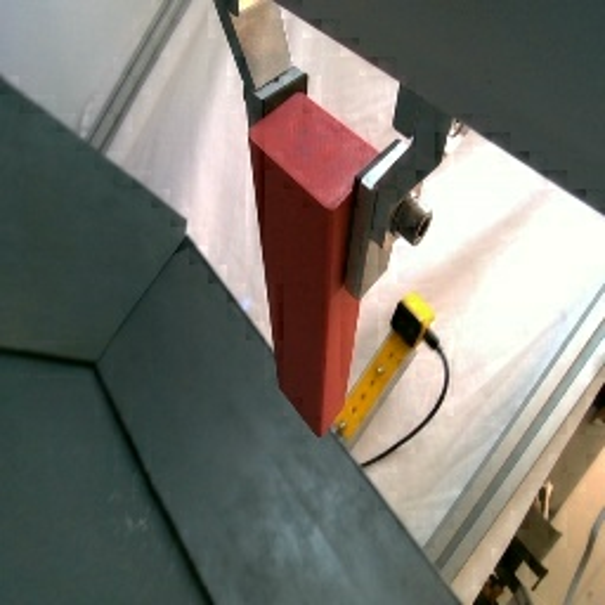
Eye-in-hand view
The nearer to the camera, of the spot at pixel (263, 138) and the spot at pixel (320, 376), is the spot at pixel (263, 138).
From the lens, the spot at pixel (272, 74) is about 12.9 cm away.
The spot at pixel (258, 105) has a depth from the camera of 12.6 cm.
